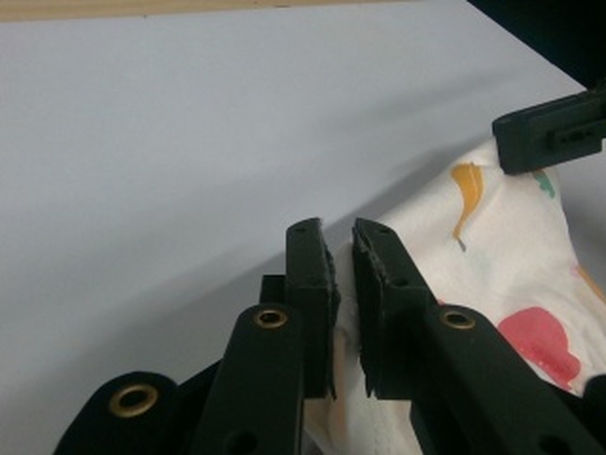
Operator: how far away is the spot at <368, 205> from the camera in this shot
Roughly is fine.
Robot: 20 centimeters.
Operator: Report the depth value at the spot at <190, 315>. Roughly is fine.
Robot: 13 centimeters.
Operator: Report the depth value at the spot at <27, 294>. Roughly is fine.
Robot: 12 centimeters.
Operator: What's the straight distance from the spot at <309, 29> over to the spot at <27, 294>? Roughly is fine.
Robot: 25 centimeters.
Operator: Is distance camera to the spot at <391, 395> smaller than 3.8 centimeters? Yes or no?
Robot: No.
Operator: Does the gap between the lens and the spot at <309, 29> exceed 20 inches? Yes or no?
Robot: No.
